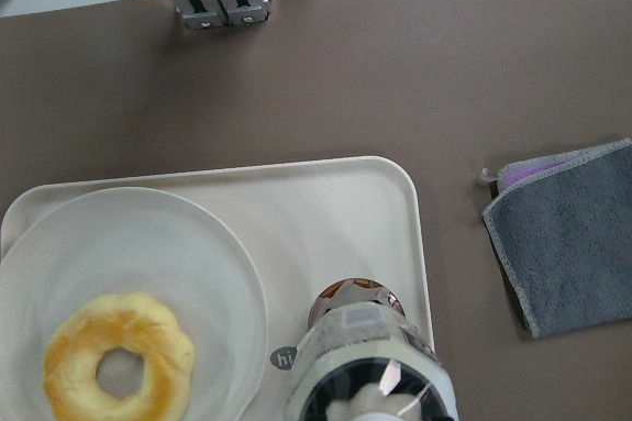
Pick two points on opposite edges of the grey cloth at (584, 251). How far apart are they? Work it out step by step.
True size ≈ 12.4 cm
Edge pixels: (563, 154), (600, 322)
Size in the image = √((600 - 563)² + (322 - 154)²) = 172 px
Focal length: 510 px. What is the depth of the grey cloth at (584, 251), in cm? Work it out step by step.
Distance = focal length · true size / size in the image = 510 · 12.4 / 172 = 36.8 cm
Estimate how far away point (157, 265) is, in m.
0.377
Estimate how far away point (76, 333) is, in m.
0.346
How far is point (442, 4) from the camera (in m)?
0.408
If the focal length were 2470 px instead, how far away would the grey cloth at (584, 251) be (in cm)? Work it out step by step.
Distance = focal length · true size / size in the image = 2470 · 12.4 / 172 = 178.1 cm
